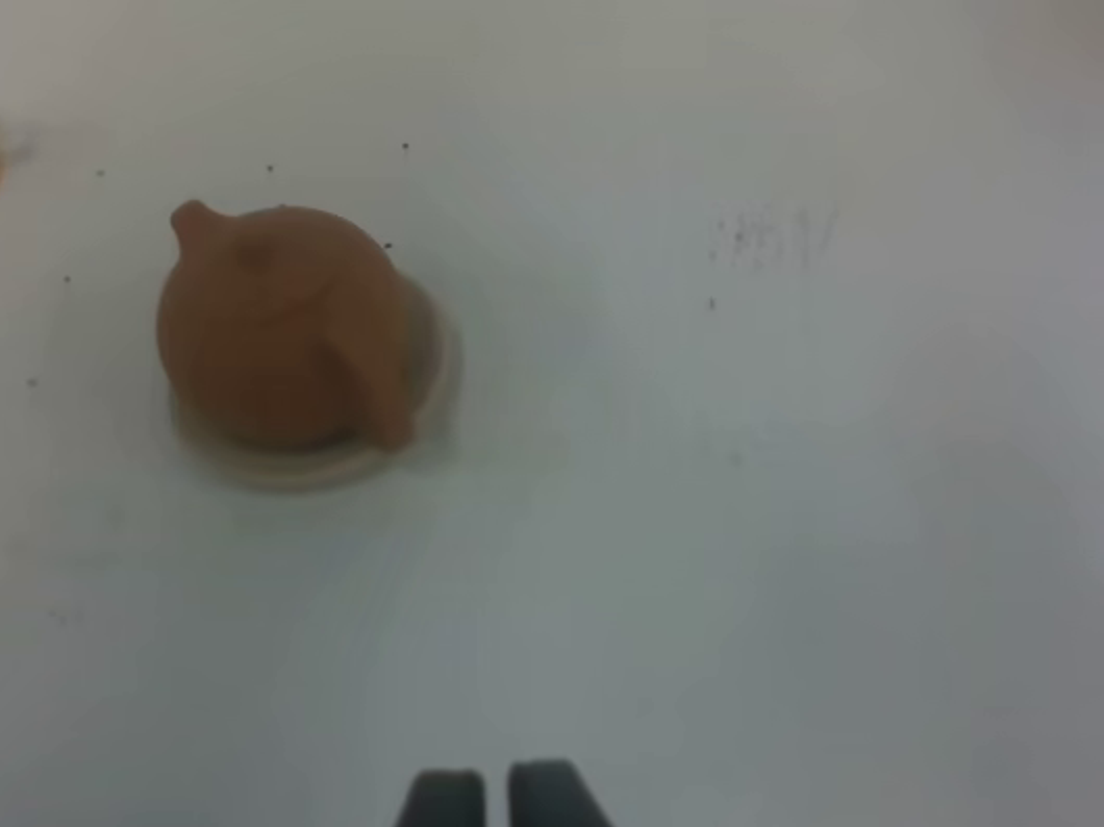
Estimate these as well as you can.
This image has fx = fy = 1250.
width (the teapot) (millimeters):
89
